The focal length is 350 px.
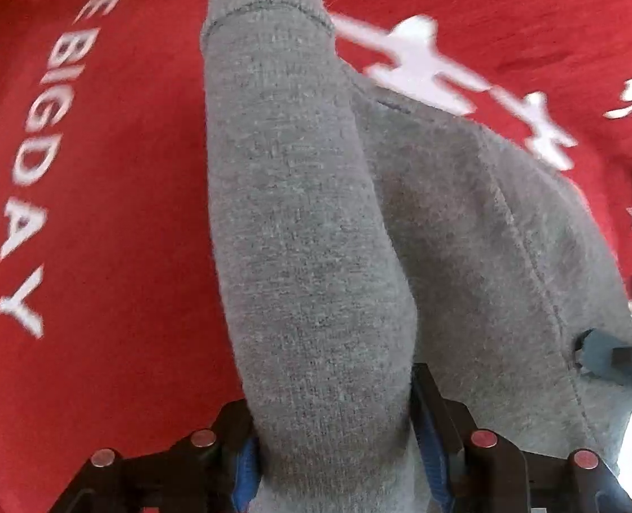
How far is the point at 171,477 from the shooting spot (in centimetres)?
6.1

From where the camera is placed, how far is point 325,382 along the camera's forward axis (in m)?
0.085

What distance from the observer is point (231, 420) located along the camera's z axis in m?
0.087

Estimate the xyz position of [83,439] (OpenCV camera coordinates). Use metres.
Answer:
(-0.126, 0.092, 0.134)

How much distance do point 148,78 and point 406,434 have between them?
228 mm

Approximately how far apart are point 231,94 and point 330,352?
0.265 ft

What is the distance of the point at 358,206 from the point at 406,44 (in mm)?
258

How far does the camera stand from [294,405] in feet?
0.277

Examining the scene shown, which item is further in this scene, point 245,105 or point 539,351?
point 539,351

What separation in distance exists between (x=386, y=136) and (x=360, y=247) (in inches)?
3.25

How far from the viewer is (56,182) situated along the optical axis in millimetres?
151

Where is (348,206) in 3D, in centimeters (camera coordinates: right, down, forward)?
(0.9, -1.3, 9.3)

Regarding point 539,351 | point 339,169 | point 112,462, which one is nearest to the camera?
point 112,462

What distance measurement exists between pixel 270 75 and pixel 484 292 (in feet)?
0.398

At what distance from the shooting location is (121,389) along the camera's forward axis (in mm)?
146

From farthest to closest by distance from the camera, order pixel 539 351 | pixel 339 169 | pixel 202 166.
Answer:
pixel 202 166 → pixel 539 351 → pixel 339 169

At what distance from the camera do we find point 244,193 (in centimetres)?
9.1

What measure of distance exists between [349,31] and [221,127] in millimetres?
213

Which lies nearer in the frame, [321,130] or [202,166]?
[321,130]

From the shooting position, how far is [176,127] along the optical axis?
0.177 meters

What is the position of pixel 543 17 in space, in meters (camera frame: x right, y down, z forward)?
(0.196, -0.224, 0.207)

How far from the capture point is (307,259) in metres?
0.087

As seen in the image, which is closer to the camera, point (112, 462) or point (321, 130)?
point (112, 462)
